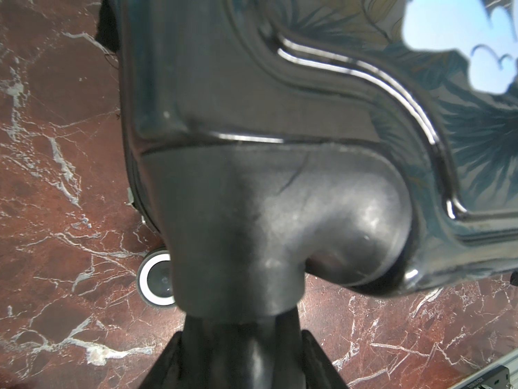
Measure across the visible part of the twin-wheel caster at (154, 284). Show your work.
True size ≈ 5.6 cm
Endpoints: (151, 251), (157, 306)
Size in the image = √((157 - 151)² + (306 - 251)²) = 55 px
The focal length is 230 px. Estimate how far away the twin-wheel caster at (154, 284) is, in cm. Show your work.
Depth = focal length · true size / size in the image = 230 · 5.6 / 55 = 23.4 cm
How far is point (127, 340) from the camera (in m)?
0.26
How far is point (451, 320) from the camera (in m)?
0.44
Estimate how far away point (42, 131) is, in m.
0.23
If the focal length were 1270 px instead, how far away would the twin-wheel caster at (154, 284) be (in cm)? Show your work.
Depth = focal length · true size / size in the image = 1270 · 5.6 / 55 = 129.3 cm
